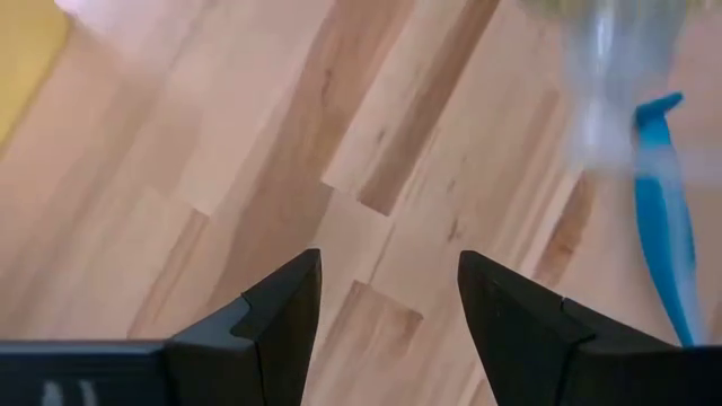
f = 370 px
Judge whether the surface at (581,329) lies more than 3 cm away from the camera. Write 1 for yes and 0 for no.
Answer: 1
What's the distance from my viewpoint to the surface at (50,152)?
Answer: The distance between the lens and the surface at (50,152) is 21.4 cm.
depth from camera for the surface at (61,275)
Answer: Looking through the camera, the surface at (61,275) is about 20.8 cm away.
